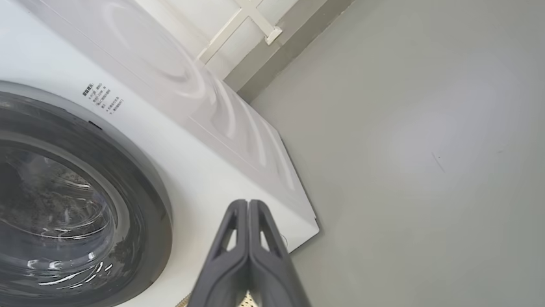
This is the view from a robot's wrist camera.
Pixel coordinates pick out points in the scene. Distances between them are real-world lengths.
The point at (55, 7) from the point at (167, 55), distance? About 0.211 m
I want the one farther from the camera, the point at (55, 7) or the point at (375, 54). The point at (375, 54)
As seen in the photo, which lies farther from the camera: the point at (280, 61) or the point at (50, 270)? The point at (280, 61)
Can you tell if the point at (95, 226) is closer to the camera than the point at (229, 23)? Reply YES or NO. YES
Camera-to-point at (167, 55) range? About 0.562 m
what is distance between the point at (280, 61) and the point at (375, 54) About 0.424 m
